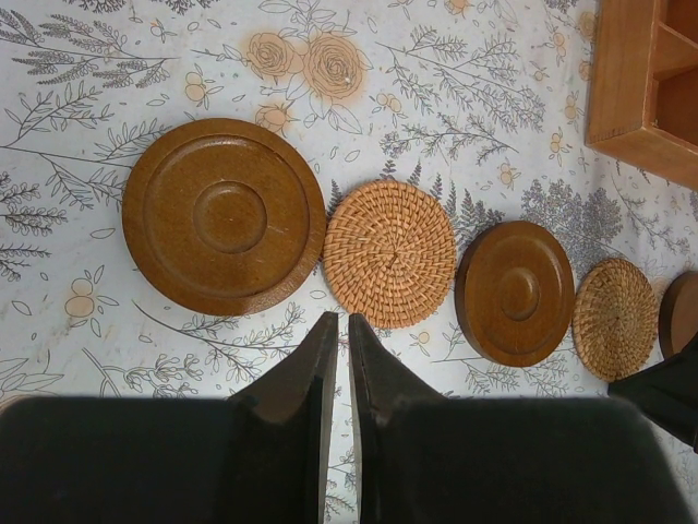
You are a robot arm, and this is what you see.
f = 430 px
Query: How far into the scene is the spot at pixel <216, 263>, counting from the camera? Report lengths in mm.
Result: 232
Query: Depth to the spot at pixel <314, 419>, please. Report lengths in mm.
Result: 69
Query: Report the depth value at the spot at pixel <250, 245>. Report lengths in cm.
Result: 24.1
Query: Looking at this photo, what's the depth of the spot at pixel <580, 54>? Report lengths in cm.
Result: 36.0
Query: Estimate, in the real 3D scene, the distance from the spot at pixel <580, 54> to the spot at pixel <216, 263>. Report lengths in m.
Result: 0.350
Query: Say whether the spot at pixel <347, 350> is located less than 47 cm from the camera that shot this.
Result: Yes
